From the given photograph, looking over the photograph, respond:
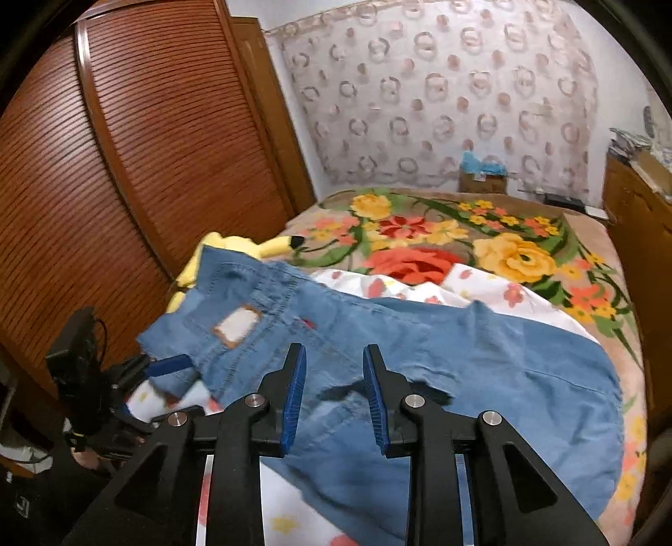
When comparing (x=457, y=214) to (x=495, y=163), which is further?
(x=495, y=163)

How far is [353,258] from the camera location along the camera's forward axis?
790mm

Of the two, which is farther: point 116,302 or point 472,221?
point 472,221

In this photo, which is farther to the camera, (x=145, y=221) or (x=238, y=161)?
(x=238, y=161)

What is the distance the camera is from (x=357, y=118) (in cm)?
164.2

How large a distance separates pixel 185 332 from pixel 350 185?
1.982 meters

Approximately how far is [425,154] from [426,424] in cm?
190.1

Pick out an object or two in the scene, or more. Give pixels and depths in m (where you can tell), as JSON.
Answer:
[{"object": "floral blanket", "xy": [462, 244], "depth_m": 0.732}, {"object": "slatted wooden wardrobe", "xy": [126, 168], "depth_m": 0.569}, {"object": "yellow plush toy", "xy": [235, 248]}, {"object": "folded leg", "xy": [504, 370]}]

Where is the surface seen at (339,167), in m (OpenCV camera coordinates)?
(0.066, -0.978, 1.985)

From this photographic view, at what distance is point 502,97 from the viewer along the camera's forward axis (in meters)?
1.051

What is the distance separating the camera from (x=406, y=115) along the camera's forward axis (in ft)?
4.803

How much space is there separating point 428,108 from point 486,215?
1039 millimetres

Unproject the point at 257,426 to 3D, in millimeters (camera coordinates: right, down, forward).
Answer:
(-22, 42, 70)

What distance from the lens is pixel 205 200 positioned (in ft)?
2.829

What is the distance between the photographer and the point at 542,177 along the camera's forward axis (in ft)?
3.927

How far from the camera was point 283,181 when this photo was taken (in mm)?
1202

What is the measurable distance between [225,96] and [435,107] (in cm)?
128.8

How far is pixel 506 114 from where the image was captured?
3.642 feet
